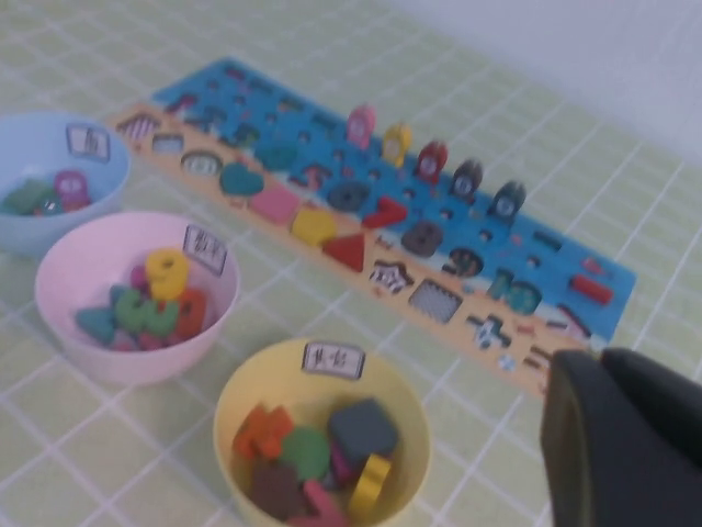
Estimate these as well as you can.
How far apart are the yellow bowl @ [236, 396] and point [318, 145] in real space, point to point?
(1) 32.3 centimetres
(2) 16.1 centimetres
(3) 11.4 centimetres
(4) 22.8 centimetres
1
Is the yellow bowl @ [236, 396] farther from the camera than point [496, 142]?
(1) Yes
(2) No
2
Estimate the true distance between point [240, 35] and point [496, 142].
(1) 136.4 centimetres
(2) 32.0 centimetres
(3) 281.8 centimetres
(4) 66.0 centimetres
2
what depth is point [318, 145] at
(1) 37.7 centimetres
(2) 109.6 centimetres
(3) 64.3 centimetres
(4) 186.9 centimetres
3
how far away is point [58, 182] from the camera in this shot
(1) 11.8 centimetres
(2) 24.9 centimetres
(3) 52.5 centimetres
3
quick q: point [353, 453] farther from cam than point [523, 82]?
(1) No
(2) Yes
1
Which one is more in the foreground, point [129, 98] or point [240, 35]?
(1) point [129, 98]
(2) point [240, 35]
1
